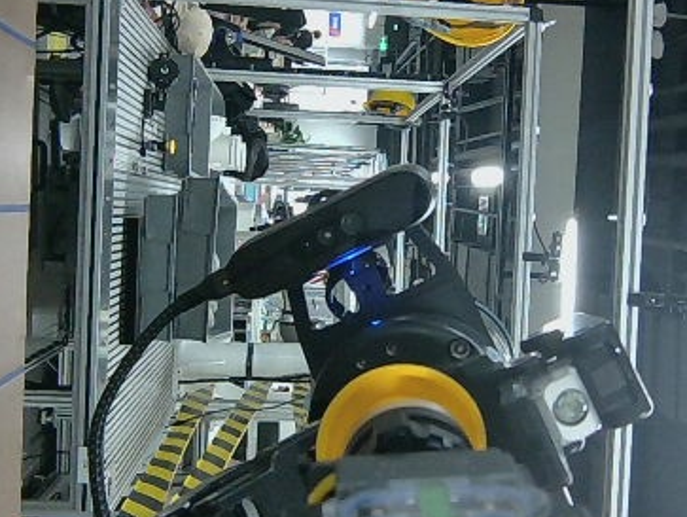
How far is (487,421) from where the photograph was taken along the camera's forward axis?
250 mm

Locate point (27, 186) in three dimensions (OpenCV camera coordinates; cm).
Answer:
(-46.7, -10.7, 130.7)

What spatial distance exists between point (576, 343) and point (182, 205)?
1907 mm

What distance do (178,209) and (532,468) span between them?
1907 mm

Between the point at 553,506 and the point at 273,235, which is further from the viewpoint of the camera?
the point at 273,235

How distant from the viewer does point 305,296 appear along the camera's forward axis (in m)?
0.339

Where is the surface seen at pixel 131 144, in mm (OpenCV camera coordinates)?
(-491, -264, 2043)

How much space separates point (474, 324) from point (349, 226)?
60mm

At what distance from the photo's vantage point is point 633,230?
1.367 meters

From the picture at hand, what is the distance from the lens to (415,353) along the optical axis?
0.983 feet

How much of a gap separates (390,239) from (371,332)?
41mm

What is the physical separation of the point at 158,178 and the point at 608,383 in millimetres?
2173

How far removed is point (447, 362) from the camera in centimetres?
28.0

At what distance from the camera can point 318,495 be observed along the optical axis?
0.530 feet

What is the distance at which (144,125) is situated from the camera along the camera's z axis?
2.166 m

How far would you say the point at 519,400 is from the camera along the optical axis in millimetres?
243

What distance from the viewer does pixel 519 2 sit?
1968 millimetres

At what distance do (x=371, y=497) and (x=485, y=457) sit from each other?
2.4 centimetres

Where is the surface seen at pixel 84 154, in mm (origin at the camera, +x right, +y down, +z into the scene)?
(-541, -218, 1841)
